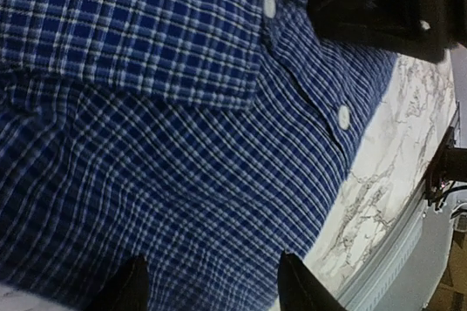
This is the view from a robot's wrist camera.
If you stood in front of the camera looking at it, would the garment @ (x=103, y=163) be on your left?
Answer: No
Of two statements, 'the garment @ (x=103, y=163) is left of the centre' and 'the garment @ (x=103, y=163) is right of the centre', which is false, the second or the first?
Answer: The second
